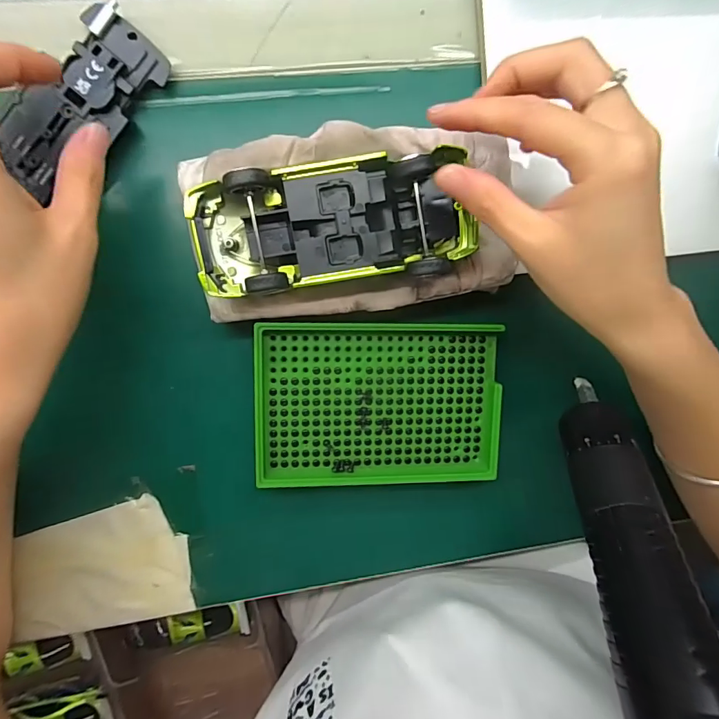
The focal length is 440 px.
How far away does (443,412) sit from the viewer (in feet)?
0.848

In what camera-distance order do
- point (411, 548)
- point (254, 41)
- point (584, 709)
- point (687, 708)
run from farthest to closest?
point (411, 548), point (254, 41), point (584, 709), point (687, 708)

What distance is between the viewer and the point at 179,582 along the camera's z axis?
26.3 centimetres

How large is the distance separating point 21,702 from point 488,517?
1.607 ft

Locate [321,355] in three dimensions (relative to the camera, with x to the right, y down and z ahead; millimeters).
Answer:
(-21, -3, 245)

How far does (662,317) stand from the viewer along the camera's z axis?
0.616 ft

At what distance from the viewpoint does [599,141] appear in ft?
0.519

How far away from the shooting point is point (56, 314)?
17.3cm

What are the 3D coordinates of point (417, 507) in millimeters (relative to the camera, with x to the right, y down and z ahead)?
(39, 98, 292)

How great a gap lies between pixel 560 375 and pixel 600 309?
9.5cm

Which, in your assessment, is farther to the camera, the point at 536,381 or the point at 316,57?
the point at 536,381

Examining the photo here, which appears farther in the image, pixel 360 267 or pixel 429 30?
pixel 429 30

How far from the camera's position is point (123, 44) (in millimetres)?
215

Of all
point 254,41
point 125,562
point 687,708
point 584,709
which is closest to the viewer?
point 687,708

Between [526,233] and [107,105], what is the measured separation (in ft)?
0.685

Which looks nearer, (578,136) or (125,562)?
(578,136)

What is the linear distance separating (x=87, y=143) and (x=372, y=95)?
0.146 m

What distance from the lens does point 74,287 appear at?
7.00 inches

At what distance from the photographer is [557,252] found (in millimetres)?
178

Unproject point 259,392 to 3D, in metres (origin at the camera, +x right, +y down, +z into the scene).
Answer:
(-0.053, 0.018, 0.234)

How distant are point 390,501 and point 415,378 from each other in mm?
92

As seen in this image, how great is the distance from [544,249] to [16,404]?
0.722 feet

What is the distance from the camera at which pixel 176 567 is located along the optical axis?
0.261 m
